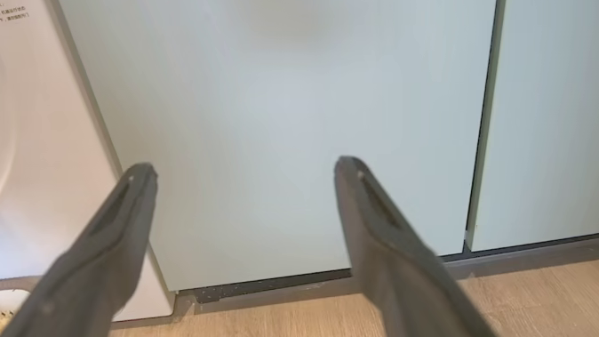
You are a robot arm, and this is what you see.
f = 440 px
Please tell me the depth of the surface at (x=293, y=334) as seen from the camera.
approximately 65.1 cm

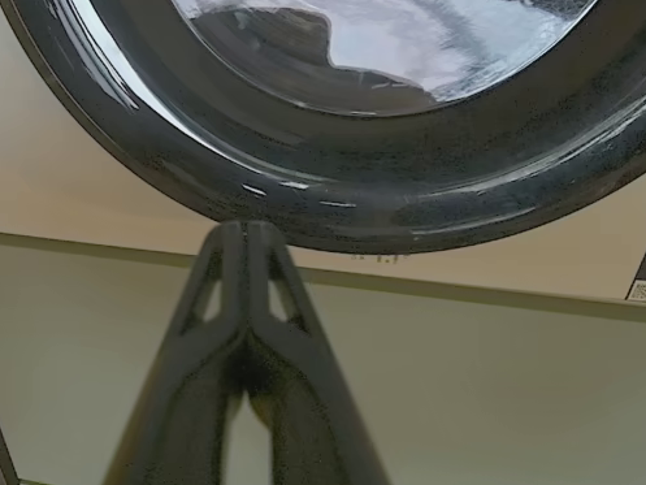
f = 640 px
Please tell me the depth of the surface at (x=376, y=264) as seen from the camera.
approximately 51.9 cm

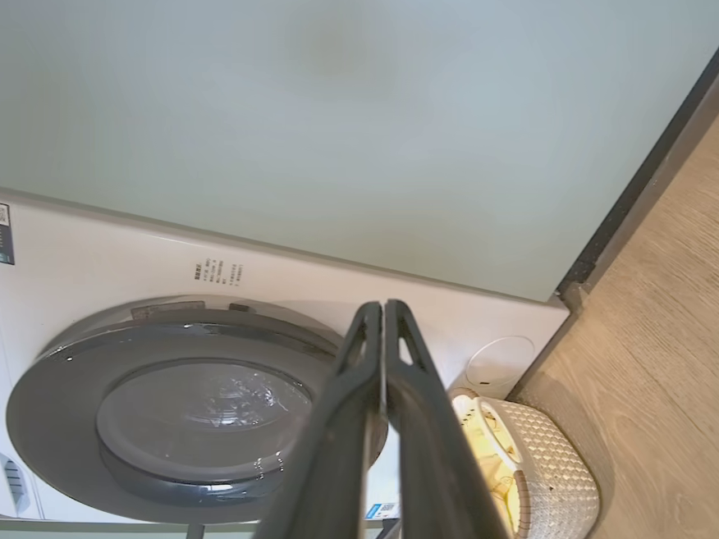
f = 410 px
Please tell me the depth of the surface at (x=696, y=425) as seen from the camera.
approximately 40.0 cm

